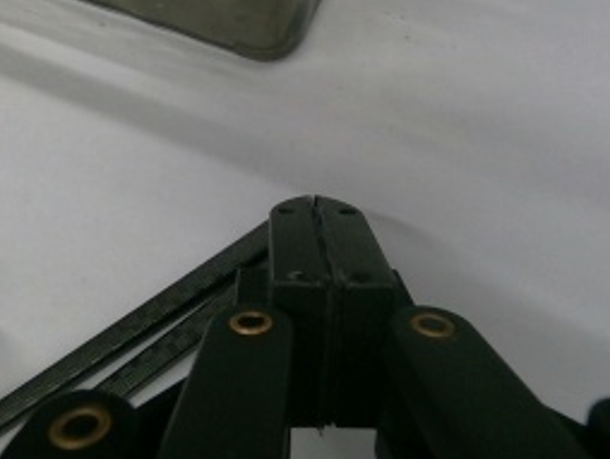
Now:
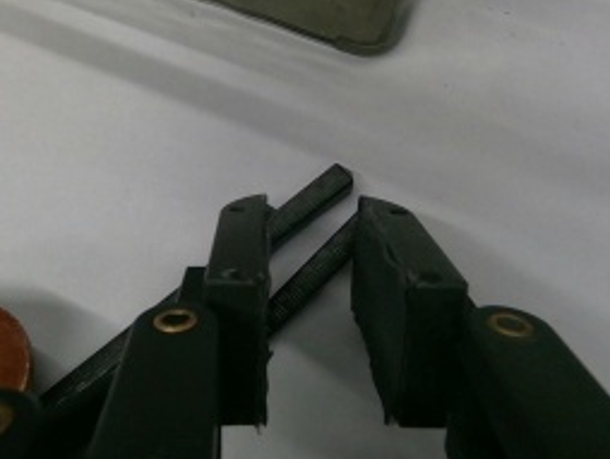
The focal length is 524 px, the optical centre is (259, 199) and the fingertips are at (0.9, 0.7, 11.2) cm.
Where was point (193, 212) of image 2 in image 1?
[91, 214]
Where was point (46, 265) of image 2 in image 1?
out of view
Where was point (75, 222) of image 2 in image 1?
out of view
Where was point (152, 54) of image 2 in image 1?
[60, 62]
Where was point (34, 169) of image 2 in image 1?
out of view
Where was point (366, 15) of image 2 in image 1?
[263, 23]
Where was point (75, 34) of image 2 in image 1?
out of view
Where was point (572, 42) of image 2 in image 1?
[463, 44]
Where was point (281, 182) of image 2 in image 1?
[180, 186]
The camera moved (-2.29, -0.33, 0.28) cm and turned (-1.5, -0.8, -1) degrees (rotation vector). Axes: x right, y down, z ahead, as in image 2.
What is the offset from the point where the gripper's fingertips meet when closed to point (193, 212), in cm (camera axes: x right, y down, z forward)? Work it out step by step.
Match in image 1: (91, 214)
Lens distortion: small
Without the rotation = (91, 214) rotated by (1.5, 0.8, 1) degrees = (99, 197)
Disparity in x = 99 - 193 = -94 px
Pixels from centre = 99 - 259 = -160 px
Depth = (focal length * move right - pixels from centre * move ahead) / disparity = (524 * (-2.29) - (-160) * 0.28) / (-94) = (-1199.96 - (-44.8)) / (-94) = -1155.16 / (-94) = 12.3 cm
Right of the camera = (x - centre x) * depth / focal length = (193 - 259) * 12.3 / 524 = -1.5 cm
Down from the camera = (y - centre y) * depth / focal length = (212 - 199) * 12.3 / 524 = 0.3 cm
From the fingertips = (right, down, depth) - fingertips = (-1.5, 0.3, 12.3) - (0.9, 0.7, 11.2) = (-2.4, -0.4, 1.1) cm
Between the fingers? maybe
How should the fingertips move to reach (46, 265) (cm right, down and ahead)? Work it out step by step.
Match in image 1: out of view, so can't triangulate
Depth ≈ 11.9 cm
Right of the camera = (x - centre x) * depth / focal length = (46 - 259) * 11.9 / 524 = -4.8 cm
Down from the camera = (y - centre y) * depth / focal length = (265 - 199) * 11.9 / 524 = 1.5 cm
From the fingertips = (right, down, depth) - fingertips = (-4.8, 1.5, 11.9) - (0.9, 0.7, 11.2) = (-5.7, 0.8, 0.7) cm
Between the fingers? no
